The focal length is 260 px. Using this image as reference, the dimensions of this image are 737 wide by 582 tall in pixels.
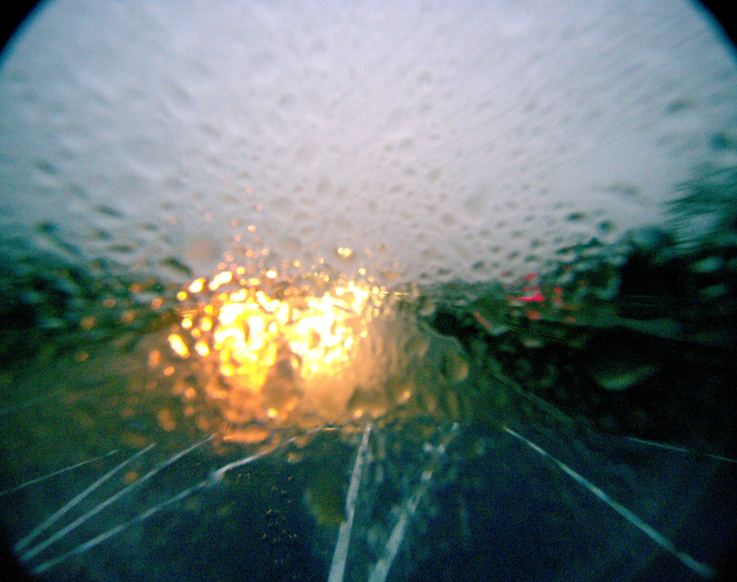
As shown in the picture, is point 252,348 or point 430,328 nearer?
point 252,348

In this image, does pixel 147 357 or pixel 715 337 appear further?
pixel 147 357

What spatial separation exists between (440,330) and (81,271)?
202 feet

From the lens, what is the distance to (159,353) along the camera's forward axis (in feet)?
25.8

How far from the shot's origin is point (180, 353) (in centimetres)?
768

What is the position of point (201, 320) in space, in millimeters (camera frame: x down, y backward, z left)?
(1792, -17783, 11566)

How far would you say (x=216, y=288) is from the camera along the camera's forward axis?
77758 millimetres

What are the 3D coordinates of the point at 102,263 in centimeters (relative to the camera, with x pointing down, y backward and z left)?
(-686, -5913, 6111)

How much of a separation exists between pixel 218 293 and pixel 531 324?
8746 cm

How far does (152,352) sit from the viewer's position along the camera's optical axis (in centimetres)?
800

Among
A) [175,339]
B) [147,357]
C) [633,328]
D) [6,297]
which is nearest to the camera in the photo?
[633,328]

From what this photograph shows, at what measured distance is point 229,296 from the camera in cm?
7871

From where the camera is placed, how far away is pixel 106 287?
58.8m

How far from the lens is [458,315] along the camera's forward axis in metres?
9.80

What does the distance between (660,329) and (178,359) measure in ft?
31.9

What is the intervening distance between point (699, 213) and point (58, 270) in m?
76.1

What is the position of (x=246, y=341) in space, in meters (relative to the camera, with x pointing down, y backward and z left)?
(1.72, -9.33, 4.43)

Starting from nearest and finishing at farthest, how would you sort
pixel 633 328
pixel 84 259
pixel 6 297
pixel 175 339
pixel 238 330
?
pixel 633 328 → pixel 175 339 → pixel 238 330 → pixel 6 297 → pixel 84 259

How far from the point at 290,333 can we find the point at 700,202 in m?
38.9

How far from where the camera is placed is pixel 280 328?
1252cm

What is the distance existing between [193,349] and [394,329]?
7.13 meters

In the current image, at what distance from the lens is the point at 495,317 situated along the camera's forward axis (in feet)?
28.5

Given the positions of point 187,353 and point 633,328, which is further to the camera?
point 187,353
